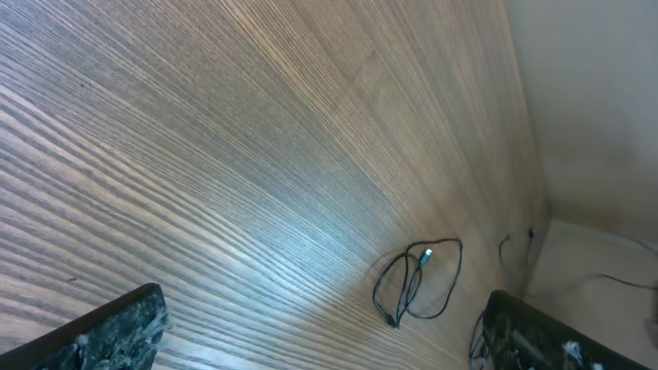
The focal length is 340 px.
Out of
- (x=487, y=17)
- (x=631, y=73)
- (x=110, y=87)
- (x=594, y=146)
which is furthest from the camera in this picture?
(x=594, y=146)

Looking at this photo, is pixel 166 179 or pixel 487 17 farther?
pixel 487 17

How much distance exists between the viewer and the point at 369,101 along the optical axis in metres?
0.348

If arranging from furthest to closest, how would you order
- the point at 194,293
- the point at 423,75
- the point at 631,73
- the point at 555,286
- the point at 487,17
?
1. the point at 555,286
2. the point at 631,73
3. the point at 487,17
4. the point at 423,75
5. the point at 194,293

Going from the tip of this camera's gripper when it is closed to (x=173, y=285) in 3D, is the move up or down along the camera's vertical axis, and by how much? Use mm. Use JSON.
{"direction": "down", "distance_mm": 39}

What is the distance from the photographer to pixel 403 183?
0.421 metres

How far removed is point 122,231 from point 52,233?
35 millimetres

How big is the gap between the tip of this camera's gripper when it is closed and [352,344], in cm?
36.0

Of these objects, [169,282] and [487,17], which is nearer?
[169,282]

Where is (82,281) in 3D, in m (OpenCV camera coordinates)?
(-0.152, 0.059, 0.203)

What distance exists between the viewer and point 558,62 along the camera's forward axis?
57.2 centimetres

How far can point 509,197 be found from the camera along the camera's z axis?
27.87 inches

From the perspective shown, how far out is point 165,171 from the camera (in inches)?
8.78

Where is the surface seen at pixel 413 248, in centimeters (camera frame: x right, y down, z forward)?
(11.9, 8.8, 47.1)

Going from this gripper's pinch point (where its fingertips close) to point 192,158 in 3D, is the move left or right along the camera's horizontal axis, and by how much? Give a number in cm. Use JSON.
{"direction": "left", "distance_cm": 9.5}

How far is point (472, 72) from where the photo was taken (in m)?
0.488

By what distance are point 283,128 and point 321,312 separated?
0.205m

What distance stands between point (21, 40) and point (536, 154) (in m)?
0.888

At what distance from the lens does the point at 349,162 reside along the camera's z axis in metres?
0.346

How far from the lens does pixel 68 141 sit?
0.606 ft

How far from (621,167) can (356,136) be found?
695 mm

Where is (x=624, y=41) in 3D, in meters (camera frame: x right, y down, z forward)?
(0.441, -0.216, 0.493)

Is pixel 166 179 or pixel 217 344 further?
pixel 217 344

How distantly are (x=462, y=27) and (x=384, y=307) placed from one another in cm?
39.3

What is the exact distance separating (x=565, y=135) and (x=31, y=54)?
0.850 m

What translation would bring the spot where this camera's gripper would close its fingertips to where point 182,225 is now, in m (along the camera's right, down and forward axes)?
(-0.105, -0.005, 0.143)

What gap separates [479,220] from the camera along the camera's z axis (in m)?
0.621
